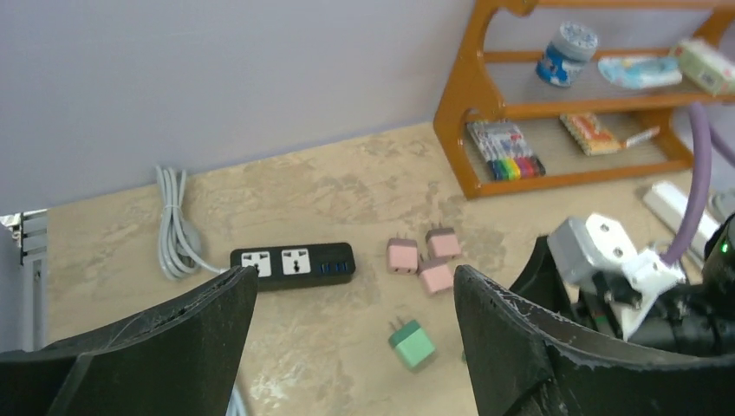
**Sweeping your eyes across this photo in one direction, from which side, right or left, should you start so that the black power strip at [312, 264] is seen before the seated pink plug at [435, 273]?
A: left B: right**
A

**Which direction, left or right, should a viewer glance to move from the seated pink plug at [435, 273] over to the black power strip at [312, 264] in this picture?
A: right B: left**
B

